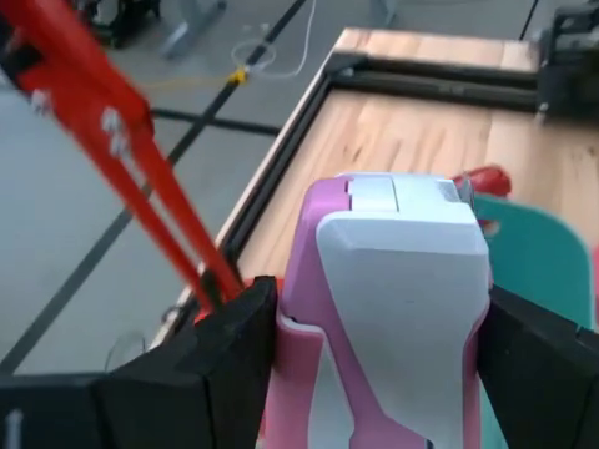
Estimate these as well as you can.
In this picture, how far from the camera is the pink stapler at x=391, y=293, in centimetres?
The depth is 8.1 centimetres.
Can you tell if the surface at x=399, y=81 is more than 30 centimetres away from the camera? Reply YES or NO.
YES
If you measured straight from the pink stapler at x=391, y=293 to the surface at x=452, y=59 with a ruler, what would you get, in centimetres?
I get 66.2 centimetres.
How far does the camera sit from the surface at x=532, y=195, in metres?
Roughly 0.456 metres.
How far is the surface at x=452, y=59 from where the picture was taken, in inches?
Close to 25.0 inches.
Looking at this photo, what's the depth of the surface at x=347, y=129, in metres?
Close to 0.577 metres.
